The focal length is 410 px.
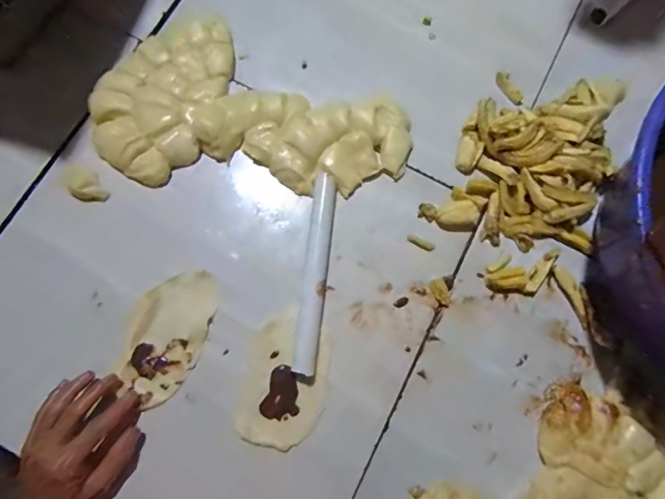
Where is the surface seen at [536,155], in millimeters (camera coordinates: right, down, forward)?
(250, -115, 506)

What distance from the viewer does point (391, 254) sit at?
50.3 centimetres

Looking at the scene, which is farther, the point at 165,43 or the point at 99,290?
the point at 99,290

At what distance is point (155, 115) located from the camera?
0.497m

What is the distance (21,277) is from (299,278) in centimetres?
34.4

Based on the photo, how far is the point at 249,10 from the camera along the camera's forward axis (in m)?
0.558

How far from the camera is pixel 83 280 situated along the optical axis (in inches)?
22.09

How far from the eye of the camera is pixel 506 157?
508mm

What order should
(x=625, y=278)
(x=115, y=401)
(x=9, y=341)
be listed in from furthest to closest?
(x=9, y=341)
(x=625, y=278)
(x=115, y=401)

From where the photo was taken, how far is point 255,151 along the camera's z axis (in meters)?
0.503

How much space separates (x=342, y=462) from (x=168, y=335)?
23.9cm

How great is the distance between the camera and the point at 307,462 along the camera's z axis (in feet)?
1.436

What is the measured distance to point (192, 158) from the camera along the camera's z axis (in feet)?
1.649

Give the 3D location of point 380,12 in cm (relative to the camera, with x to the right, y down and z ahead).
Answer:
(7.3, -35.8, 62.7)

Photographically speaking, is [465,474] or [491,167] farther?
[491,167]

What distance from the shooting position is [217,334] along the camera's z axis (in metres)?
0.462

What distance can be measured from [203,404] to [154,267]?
10.67 inches

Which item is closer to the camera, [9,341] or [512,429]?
[512,429]

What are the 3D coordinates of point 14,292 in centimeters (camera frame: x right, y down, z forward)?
(-39.3, 5.4, 50.1)

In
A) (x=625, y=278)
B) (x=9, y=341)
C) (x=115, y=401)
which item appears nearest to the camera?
(x=115, y=401)

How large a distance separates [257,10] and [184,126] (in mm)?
201

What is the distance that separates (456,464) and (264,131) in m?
0.446

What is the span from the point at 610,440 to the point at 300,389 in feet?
1.107
